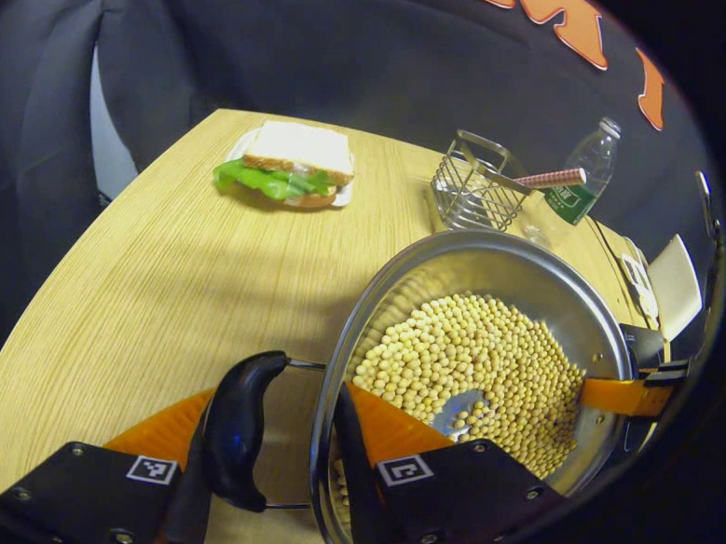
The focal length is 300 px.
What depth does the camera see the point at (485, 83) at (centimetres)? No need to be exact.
about 41 centimetres
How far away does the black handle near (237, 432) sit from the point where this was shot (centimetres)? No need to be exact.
about 9 centimetres
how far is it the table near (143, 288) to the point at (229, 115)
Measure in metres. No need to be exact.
about 0.38 metres
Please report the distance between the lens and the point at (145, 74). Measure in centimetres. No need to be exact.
about 33 centimetres
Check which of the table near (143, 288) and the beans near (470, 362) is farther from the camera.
the beans
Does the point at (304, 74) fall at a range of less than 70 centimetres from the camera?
yes
